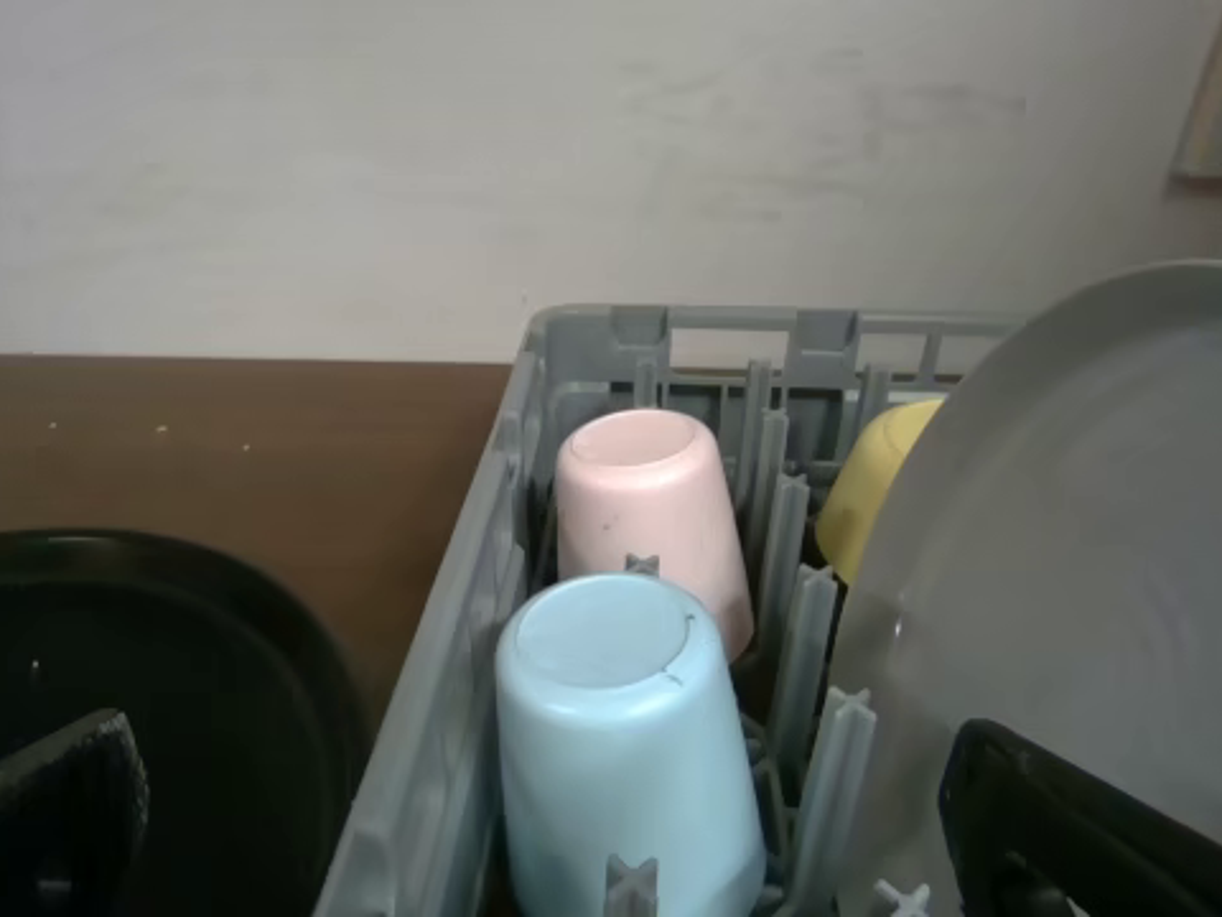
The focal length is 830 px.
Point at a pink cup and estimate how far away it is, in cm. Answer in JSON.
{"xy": [642, 492], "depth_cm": 27.4}
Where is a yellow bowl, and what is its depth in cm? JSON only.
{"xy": [889, 434], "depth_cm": 32.1}
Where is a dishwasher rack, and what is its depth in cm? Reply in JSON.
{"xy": [431, 773], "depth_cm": 19.6}
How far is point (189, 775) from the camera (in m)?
0.30
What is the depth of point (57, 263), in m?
0.63
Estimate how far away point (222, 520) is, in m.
0.45
